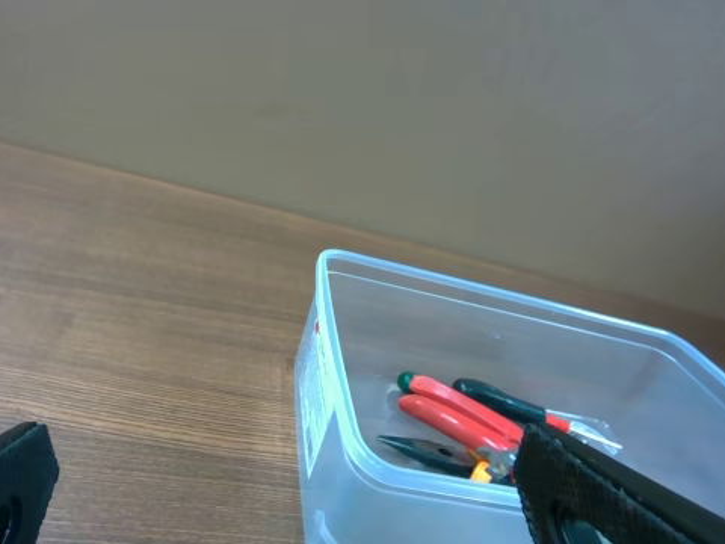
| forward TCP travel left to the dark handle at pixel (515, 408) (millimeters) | 217 |
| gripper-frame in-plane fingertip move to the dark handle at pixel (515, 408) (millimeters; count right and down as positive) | (171, 183) |
